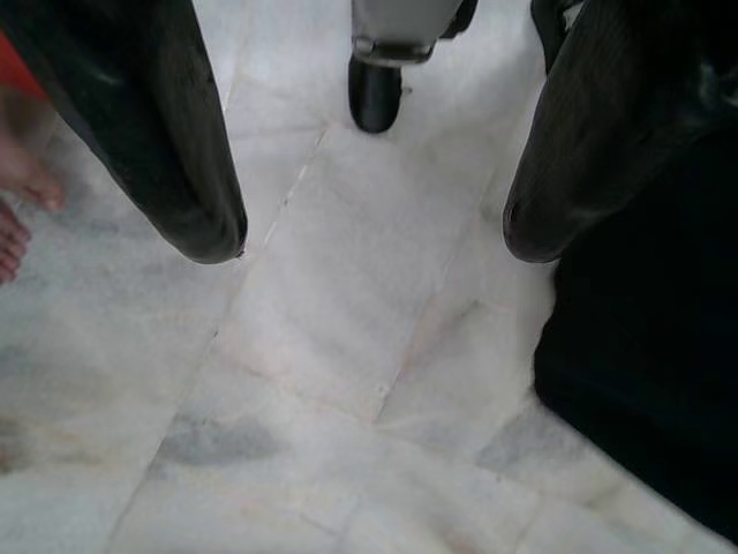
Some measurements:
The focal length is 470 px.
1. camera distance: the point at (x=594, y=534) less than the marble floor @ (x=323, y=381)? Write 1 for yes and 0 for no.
0
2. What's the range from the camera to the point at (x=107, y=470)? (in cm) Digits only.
69.3
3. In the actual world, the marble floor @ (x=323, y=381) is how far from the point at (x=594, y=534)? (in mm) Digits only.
564
